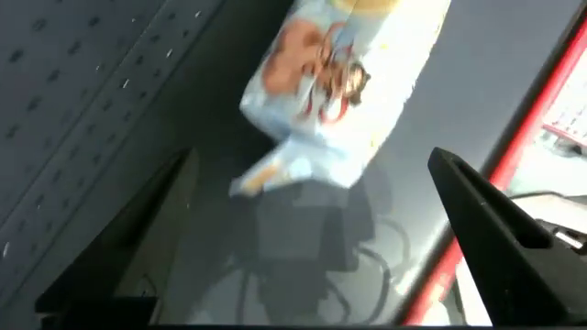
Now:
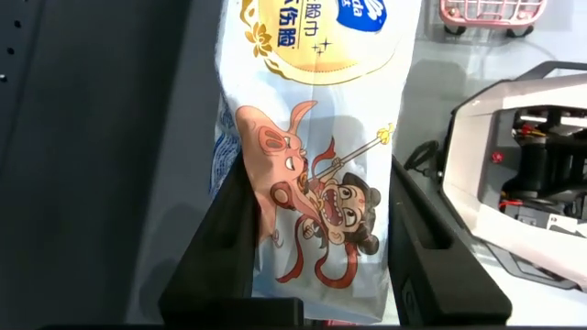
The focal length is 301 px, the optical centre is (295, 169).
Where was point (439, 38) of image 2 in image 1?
hidden
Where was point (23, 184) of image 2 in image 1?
[152, 146]
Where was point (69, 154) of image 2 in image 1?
[197, 137]
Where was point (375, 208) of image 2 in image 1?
moved
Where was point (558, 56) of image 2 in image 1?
out of view
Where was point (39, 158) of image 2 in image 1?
[173, 130]
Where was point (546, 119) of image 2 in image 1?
[581, 245]
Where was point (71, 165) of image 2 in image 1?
[196, 147]
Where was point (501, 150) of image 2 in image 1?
hidden
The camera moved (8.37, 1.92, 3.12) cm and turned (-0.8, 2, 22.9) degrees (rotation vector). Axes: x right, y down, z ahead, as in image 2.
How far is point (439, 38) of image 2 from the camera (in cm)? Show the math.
Same point in image 1: hidden, so can't triangulate
Estimated depth ~ 99.9 cm
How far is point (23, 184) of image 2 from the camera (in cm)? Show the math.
Same point in image 1: (152, 146)
Lens distortion: small
With the camera's turn undone = (152, 146) rotated by (0.8, -2, -22.9) degrees = (141, 202)
Parallax in x = 141 - 23 = 118 px
Pixels from centre = 141 - 295 = -154 px
Depth = (focal length * move right - pixels from centre * move ahead) / parallax = (301 * 8.37 - (-154) * 3.12) / 118 = (2519.37 - (-480.48)) / 118 = 2999.85 / 118 = 25.4 cm
